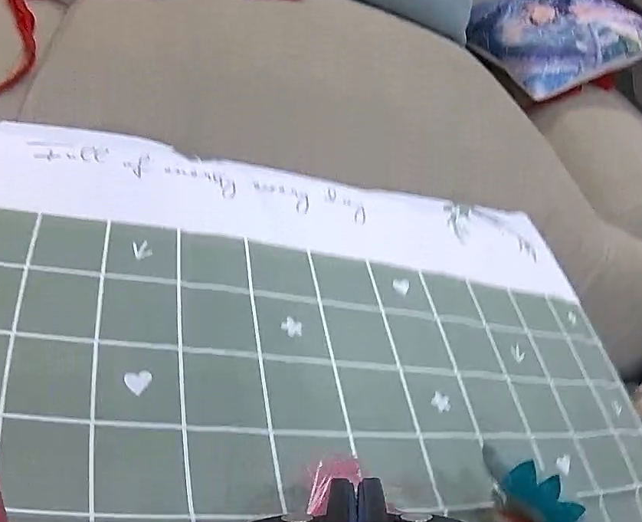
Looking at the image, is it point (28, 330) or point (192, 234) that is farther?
point (192, 234)

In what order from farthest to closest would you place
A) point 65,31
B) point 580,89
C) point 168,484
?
point 580,89 > point 65,31 > point 168,484

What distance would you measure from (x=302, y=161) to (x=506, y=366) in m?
0.242

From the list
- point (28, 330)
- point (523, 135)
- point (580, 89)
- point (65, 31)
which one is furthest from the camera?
point (580, 89)

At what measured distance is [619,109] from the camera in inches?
35.49

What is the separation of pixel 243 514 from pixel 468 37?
0.959 metres

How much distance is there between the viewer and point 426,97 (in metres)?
0.687

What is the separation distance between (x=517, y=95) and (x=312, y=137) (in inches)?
21.74

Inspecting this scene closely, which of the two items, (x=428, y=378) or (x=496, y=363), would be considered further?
(x=496, y=363)

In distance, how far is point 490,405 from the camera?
0.358m

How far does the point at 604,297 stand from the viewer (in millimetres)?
700

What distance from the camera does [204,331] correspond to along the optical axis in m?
0.314

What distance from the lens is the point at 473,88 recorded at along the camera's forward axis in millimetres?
800

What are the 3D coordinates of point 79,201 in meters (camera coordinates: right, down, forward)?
(-0.156, -0.042, 0.348)

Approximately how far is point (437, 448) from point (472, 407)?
0.161 feet

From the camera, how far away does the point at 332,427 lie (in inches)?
11.82

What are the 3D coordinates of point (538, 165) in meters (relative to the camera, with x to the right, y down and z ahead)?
(0.284, -0.134, 0.715)

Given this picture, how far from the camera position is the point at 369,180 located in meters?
0.516

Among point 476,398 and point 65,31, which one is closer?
point 476,398

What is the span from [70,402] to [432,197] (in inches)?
15.25

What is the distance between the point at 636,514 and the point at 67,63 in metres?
0.607

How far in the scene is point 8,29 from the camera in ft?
1.575

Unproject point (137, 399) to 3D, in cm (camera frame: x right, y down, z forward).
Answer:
(-9.1, 6.6, 26.7)
